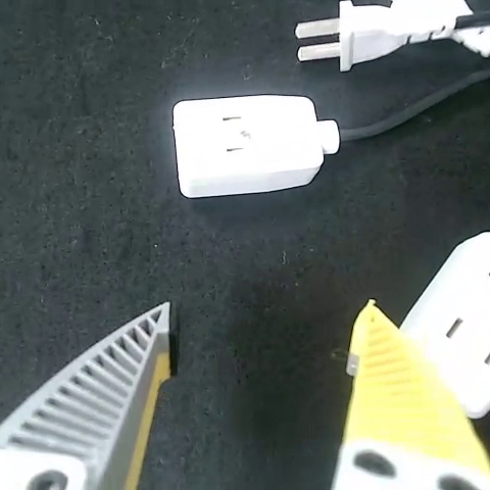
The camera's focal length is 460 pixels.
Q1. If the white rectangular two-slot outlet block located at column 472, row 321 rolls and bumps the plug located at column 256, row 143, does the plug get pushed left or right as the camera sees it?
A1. left

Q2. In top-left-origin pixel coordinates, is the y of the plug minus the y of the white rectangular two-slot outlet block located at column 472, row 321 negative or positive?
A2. negative

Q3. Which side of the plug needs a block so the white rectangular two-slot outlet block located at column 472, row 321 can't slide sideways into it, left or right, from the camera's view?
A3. right

